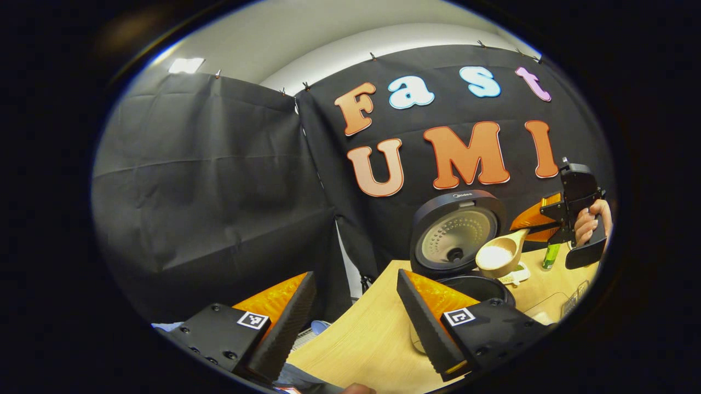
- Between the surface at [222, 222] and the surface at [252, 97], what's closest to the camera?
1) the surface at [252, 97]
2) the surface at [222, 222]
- 2)
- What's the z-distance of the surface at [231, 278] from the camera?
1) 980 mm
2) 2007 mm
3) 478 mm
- 3)
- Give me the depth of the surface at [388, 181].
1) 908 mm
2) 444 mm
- 1)
